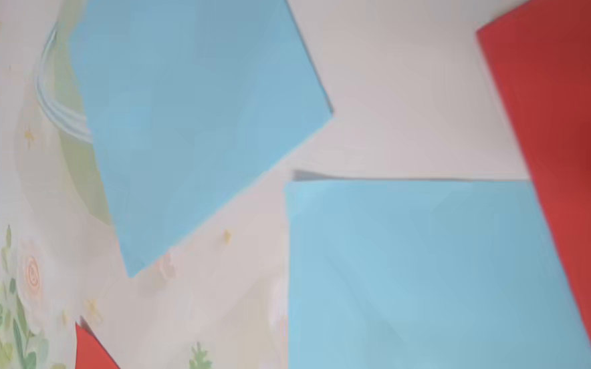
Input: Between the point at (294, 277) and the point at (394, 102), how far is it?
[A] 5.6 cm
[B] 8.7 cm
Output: B
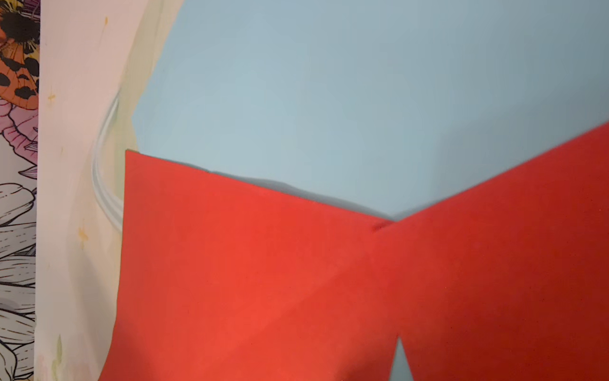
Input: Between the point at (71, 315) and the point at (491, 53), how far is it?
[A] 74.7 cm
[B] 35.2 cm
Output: B
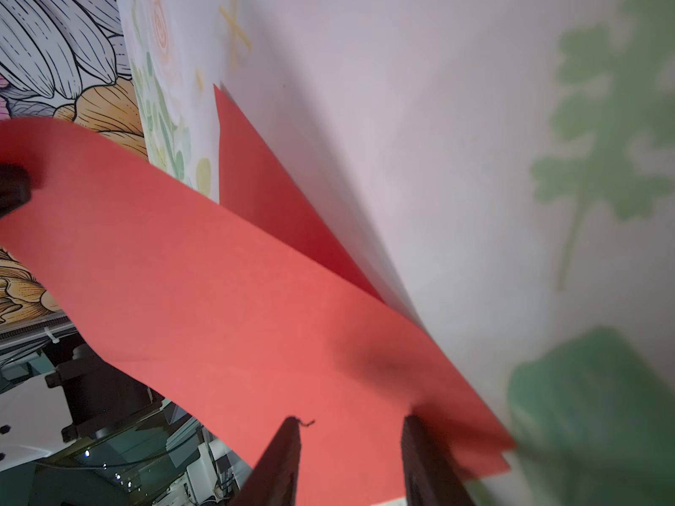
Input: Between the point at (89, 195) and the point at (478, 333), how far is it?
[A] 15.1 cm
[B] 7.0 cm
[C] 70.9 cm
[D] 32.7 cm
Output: A
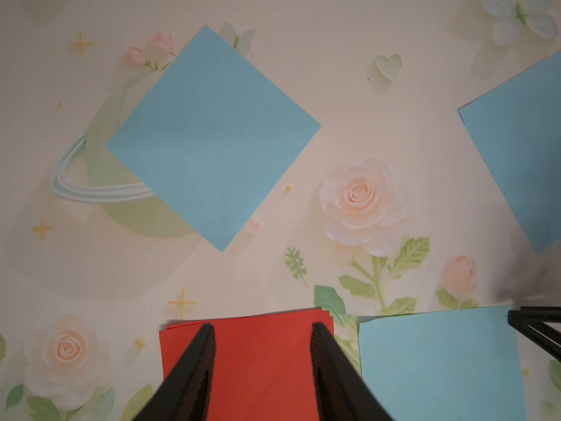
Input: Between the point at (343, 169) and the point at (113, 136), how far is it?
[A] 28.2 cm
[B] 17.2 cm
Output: A
